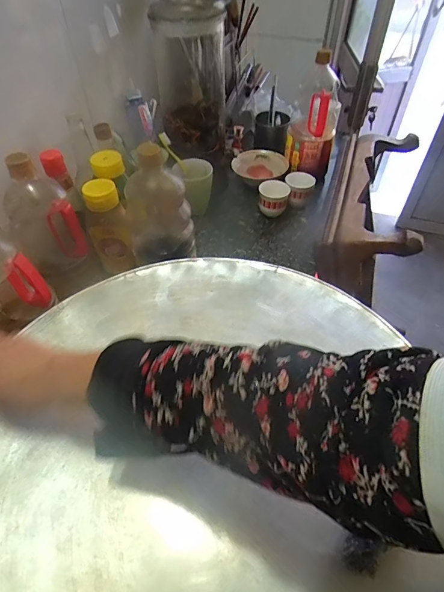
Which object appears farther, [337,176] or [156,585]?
[337,176]

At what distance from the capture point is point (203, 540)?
0.347 meters

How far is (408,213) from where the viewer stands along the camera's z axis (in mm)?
2416

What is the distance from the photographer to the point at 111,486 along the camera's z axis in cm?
38.2

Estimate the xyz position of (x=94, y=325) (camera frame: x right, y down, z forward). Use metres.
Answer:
(-0.181, 0.042, 0.518)

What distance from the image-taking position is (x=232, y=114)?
110.5cm

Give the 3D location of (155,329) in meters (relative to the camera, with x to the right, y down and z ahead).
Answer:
(-0.094, 0.047, 0.515)

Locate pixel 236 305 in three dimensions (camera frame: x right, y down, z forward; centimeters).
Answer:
(2.2, 1.5, 54.2)

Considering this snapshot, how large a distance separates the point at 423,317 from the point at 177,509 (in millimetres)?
1517

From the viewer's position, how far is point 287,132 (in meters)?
0.974

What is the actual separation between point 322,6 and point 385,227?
5.219 feet

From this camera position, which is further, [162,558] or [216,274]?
[216,274]

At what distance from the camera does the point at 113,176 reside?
634 mm

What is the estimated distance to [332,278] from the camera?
30.61 inches

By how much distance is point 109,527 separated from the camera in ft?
1.168

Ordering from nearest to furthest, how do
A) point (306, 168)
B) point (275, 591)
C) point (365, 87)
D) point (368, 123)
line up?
point (275, 591), point (306, 168), point (365, 87), point (368, 123)

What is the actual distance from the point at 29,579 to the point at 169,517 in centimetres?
13.1

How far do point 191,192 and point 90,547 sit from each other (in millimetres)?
736

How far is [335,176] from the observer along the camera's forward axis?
90.4 centimetres

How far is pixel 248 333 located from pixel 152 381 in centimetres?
24.9

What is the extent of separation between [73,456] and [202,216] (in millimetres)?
644

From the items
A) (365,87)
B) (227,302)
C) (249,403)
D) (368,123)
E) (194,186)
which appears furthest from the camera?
(368,123)

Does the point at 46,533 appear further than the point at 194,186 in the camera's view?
No
